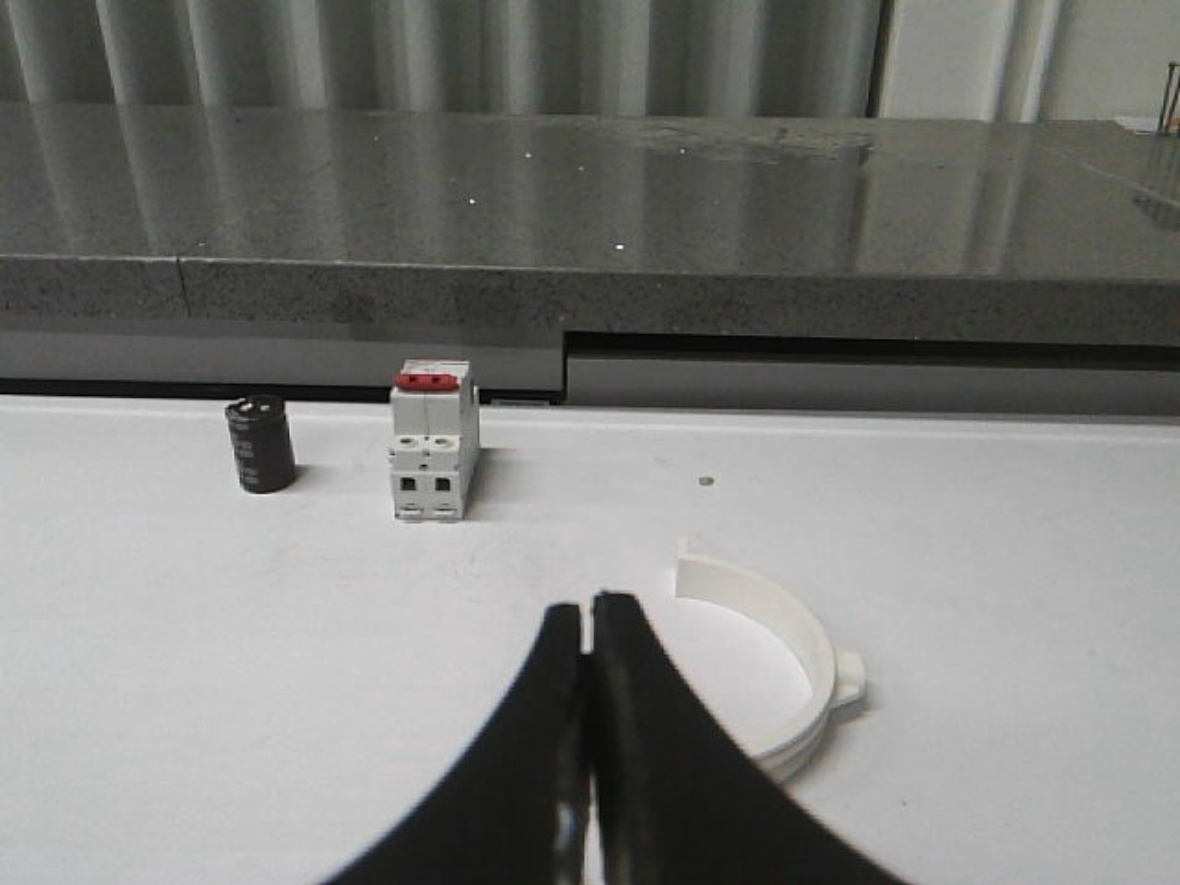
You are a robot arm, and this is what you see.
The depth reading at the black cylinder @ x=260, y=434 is 19 in.
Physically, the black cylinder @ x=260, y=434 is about 2 in in length.
